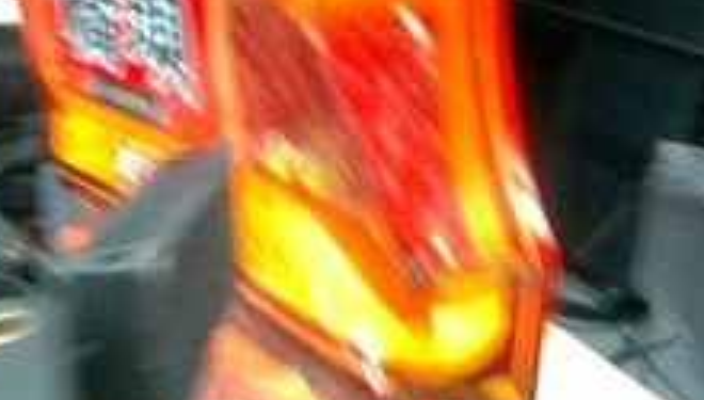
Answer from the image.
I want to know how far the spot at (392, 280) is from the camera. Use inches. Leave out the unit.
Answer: 5.4
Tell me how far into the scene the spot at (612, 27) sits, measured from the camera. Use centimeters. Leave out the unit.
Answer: 131.5
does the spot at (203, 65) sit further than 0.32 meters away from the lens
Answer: No
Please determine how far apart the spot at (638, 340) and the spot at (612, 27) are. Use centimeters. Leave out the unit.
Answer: 86.0
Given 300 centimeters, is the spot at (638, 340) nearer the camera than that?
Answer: Yes
